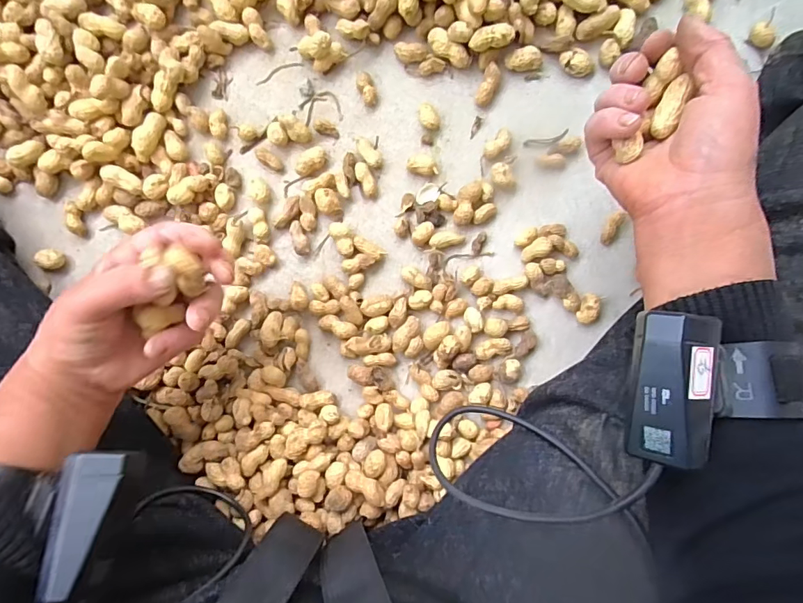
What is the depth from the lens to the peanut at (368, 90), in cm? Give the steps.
Edge pixels: (360, 73), (374, 107)
Real span across the view ≈ 3.0 cm
Span in pixels = √((374 - 360)² + (107 - 73)²) = 37 px
Focal length ≈ 470 px
Depth = focal length × real span / span in pixels = 470 × 3.0 / 37 = 38.1 cm
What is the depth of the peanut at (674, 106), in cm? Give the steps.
Edge pixels: (687, 73), (656, 140)
Real span across the view ≈ 4.2 cm
Span in pixels = √((687 - 656)² + (140 - 73)²) = 74 px
Depth = focal length × real span / span in pixels = 470 × 4.2 / 74 = 26.7 cm
